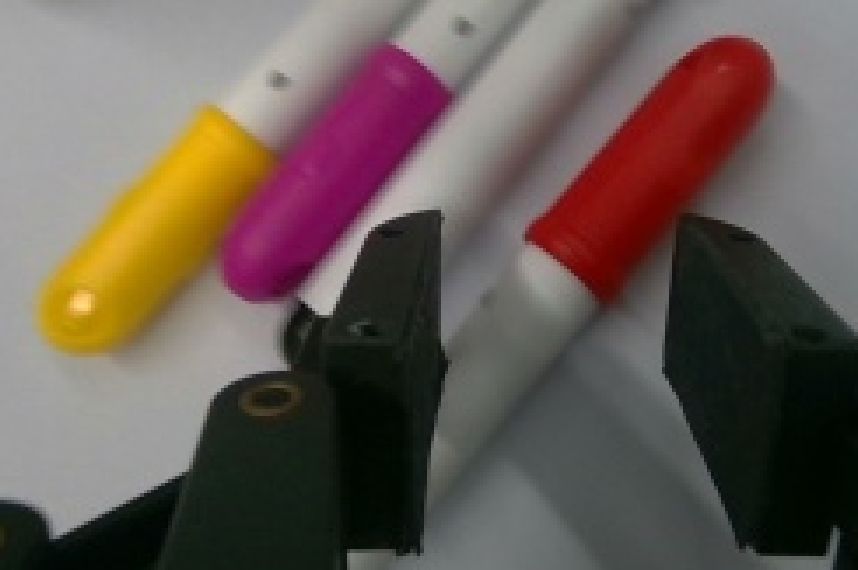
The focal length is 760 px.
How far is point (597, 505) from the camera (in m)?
0.12
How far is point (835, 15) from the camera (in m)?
0.13
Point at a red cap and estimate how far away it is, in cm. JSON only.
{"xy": [614, 211], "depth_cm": 11.5}
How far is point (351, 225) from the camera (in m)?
0.12
